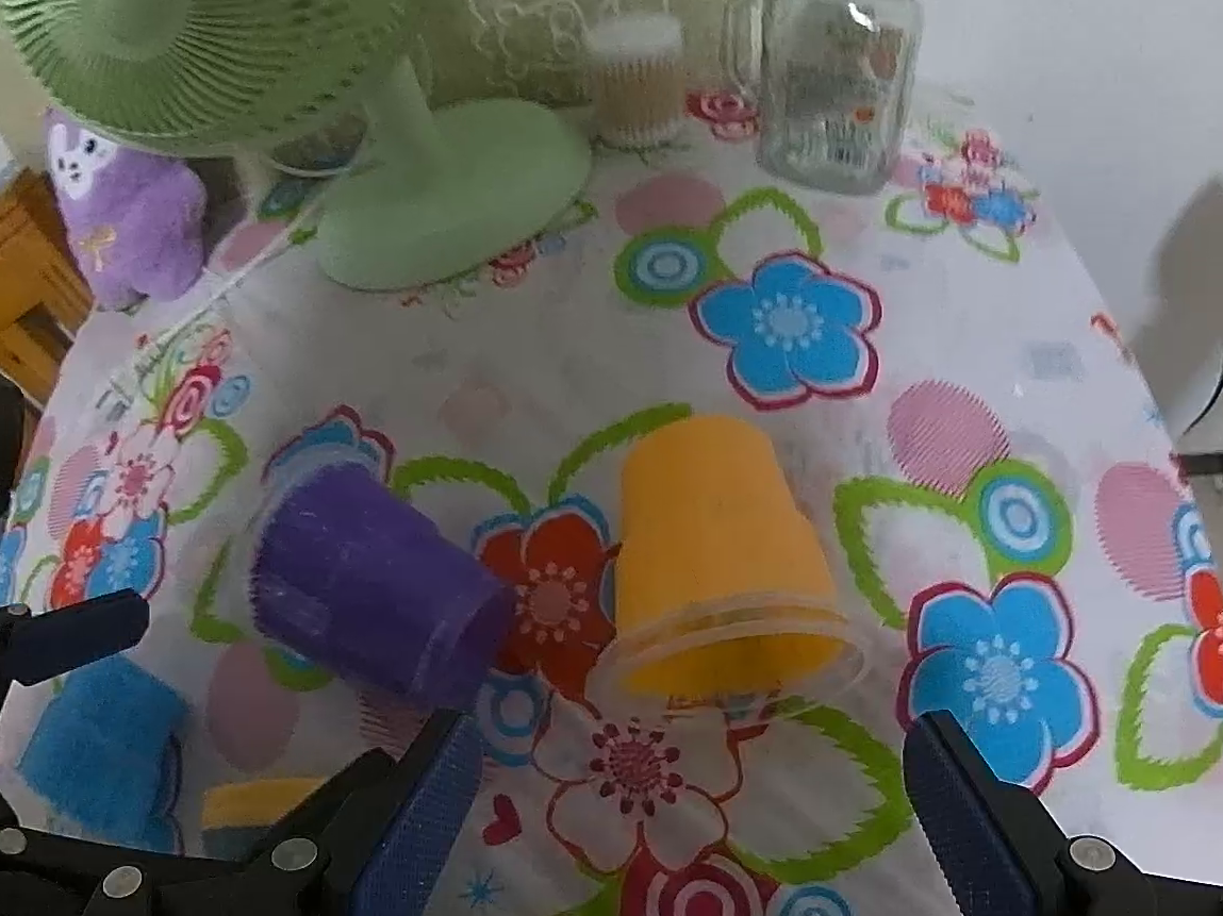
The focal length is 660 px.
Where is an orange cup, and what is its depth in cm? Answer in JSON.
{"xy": [707, 552], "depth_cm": 16.8}
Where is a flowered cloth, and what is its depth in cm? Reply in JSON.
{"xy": [1004, 350], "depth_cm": 26.6}
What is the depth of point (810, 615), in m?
0.16
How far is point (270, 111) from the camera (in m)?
0.18
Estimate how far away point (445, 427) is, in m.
0.26
